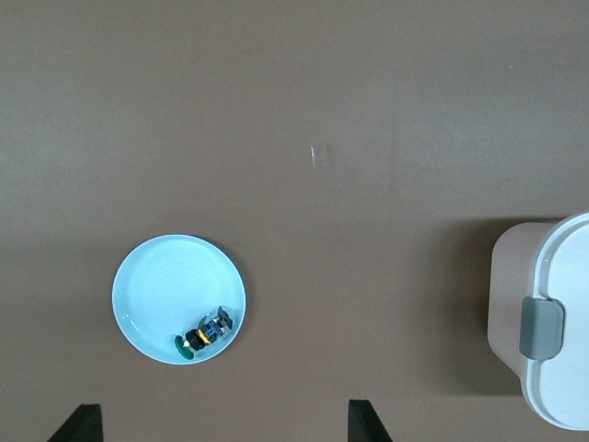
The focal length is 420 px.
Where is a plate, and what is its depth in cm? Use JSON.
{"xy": [165, 291], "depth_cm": 58.8}
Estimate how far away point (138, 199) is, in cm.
57.1
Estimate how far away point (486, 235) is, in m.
0.562
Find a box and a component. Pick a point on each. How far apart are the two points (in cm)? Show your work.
Box: at (558, 322), depth ≈ 42.1 cm
Component: at (206, 336), depth ≈ 55.9 cm
Offset in the image plane ≈ 37.6 cm
Depth offset = 55.9 - 42.1 = 13.8 cm
Total distance = √(offset in the image plane² + depth offset²) = √(37.6² + 13.8²) = 40.1 cm
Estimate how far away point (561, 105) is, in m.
0.533
